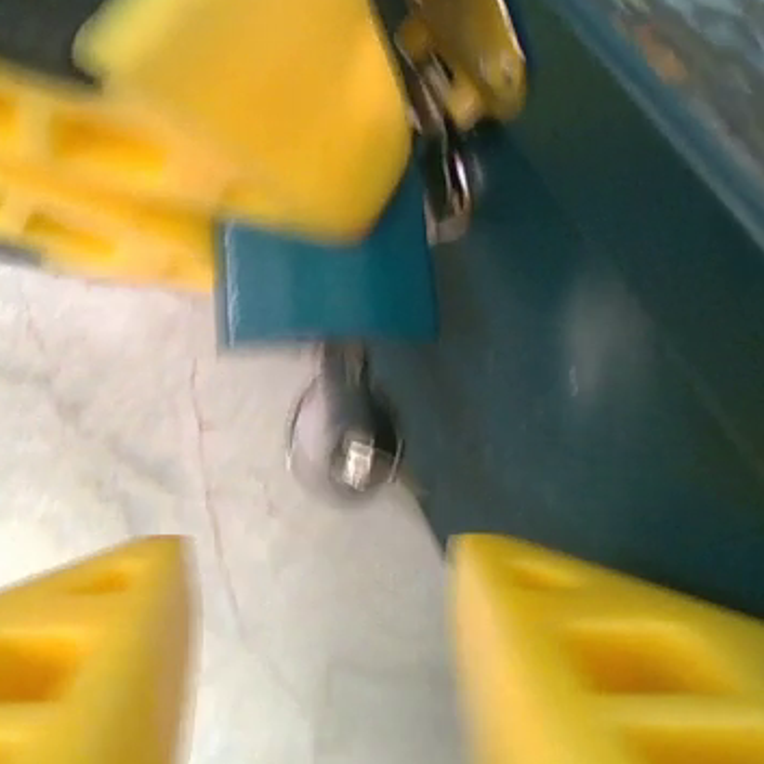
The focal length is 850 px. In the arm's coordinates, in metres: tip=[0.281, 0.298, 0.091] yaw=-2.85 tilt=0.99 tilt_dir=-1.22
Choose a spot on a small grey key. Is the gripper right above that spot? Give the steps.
Small grey key: at (356, 436)
Going straight down, the gripper lands at: (359, 653)
Offset right in the picture ≈ 0.005 m
Offset up in the picture ≈ 0.012 m
Picture right, in the arm's axes = (cos(yaw), sin(yaw)) = (cos(-2.85), sin(-2.85)) = (-0.958, -0.287)
Picture up, in the arm's axes = (-sin(yaw), cos(yaw)) = (0.287, -0.958)
Move = offset right × picture right + offset up × picture up = 0.005 × (-0.958, -0.287) + 0.012 × (0.287, -0.958) = (-0.001, -0.013) m
New position = tip + move = (0.281, 0.298) + (-0.001, -0.013) = (0.280, 0.285) m
Distance to move = √((-0.001)² + (-0.013)²) = 0.013 m
Lined up (within 0.02 m)? 0.013 < 0.02, so yes
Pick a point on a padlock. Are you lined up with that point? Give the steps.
Padlock: at (330, 280)
Going straight down, the gripper lands at: (359, 653)
Offset right in the picture ≈ 0.003 m
Offset up in the picture ≈ 0.026 m
Picture right, in the arm's axes = (cos(yaw), sin(yaw)) = (cos(-2.85), sin(-2.85)) = (-0.958, -0.287)
Picture up, in the arm's axes = (-sin(yaw), cos(yaw)) = (0.287, -0.958)
Move = offset right × picture right + offset up × picture up = 0.003 × (-0.958, -0.287) + 0.026 × (0.287, -0.958) = (0.005, -0.026) m
New position = tip + move = (0.281, 0.298) + (0.005, -0.026) = (0.286, 0.272) m
Distance to move = √(0.005² + (-0.026)²) = 0.026 m
Lined up (within 0.02 m)? 0.026 ≥ 0.02, so no
